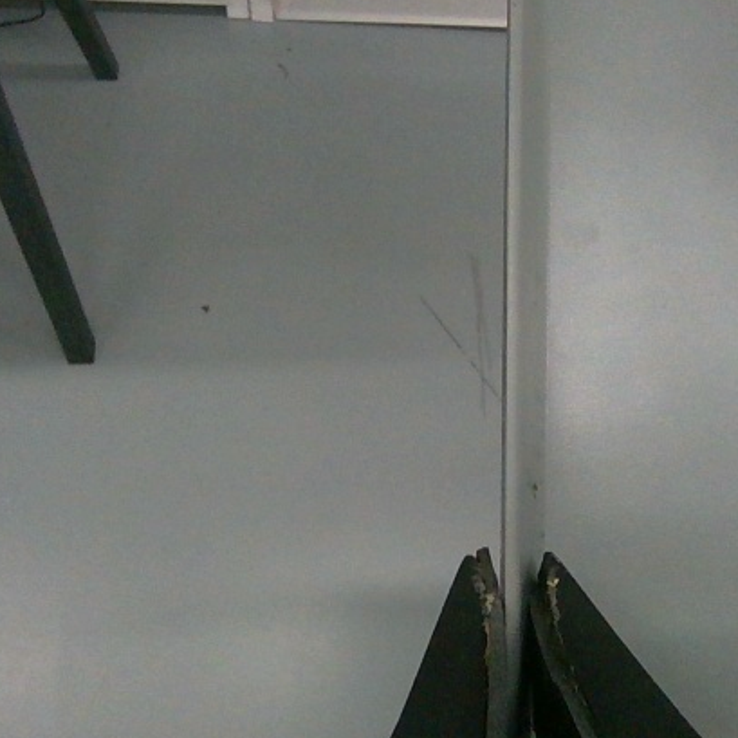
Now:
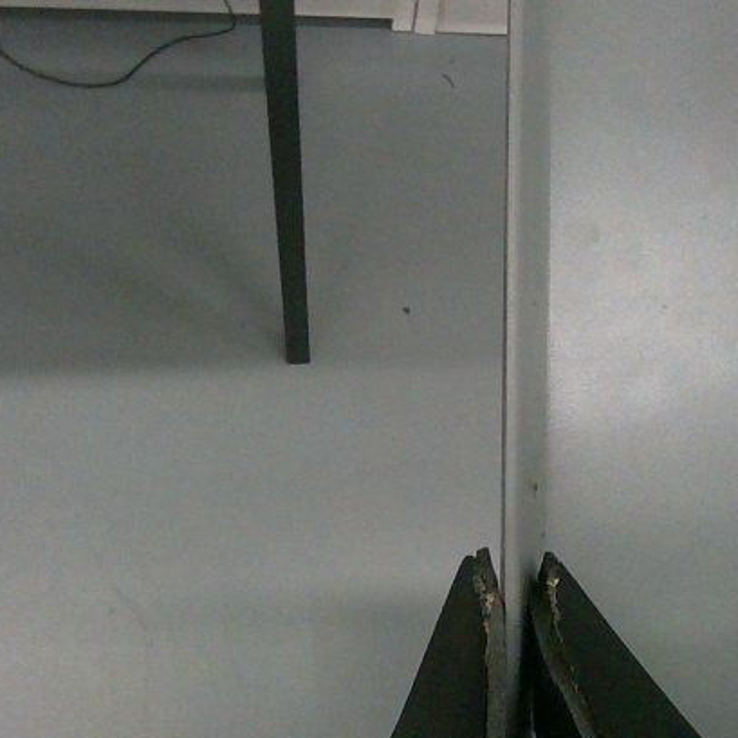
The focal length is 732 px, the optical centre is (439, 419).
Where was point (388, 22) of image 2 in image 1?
[222, 9]
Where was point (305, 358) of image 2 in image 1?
[88, 358]
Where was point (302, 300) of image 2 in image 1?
[67, 298]
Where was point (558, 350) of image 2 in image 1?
moved
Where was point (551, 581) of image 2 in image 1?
on the gripper
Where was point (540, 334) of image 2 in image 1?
moved
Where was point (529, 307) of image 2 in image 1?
moved
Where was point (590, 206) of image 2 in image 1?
moved
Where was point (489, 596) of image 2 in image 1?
on the gripper
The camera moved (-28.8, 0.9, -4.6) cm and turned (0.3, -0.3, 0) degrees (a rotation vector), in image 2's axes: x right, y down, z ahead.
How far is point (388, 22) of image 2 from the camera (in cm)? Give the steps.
In image 1: (222, 9)
Lens distortion: small
Without the rotation = (222, 9) rotated by (-0.3, 0.3, 0) degrees = (227, 15)
Parallax in x = 227 - 388 = -161 px
Pixels from centre = 227 - 439 = -212 px
Depth = (focal length * move right - pixels from centre * move ahead) / parallax = (732 * (-28.8) - (-212) * (-4.6)) / (-161) = (-21081.6 - 975.2) / (-161) = -22056.8 / (-161) = 137.0 cm
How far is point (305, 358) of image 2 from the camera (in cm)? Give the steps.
In image 1: (88, 358)
Lens distortion: small
Without the rotation = (88, 358) rotated by (-0.3, 0.3, 0) degrees = (93, 362)
Parallax in x = 93 - 305 = -212 px
Pixels from centre = 93 - 439 = -346 px
Depth = (focal length * move right - pixels from centre * move ahead) / parallax = (732 * (-28.8) - (-346) * (-4.6)) / (-212) = (-21081.6 - 1591.6) / (-212) = -22673.2 / (-212) = 106.9 cm
